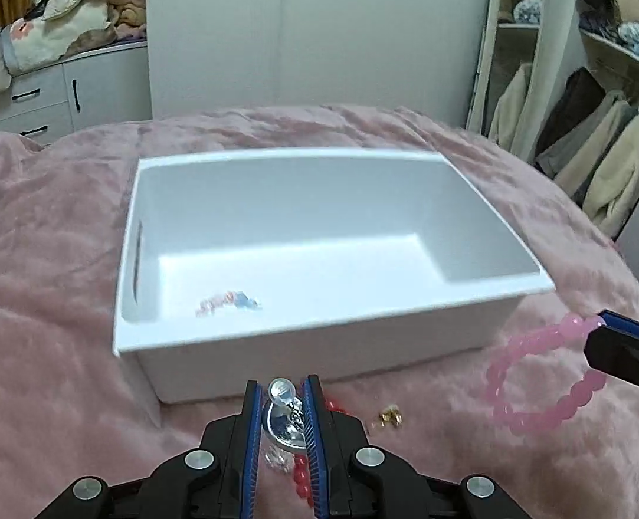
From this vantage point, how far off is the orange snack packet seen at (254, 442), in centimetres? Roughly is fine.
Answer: This photo doesn't show any orange snack packet.
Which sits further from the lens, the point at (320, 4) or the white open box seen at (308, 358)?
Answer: the point at (320, 4)
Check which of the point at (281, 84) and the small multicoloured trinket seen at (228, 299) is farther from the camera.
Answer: the point at (281, 84)
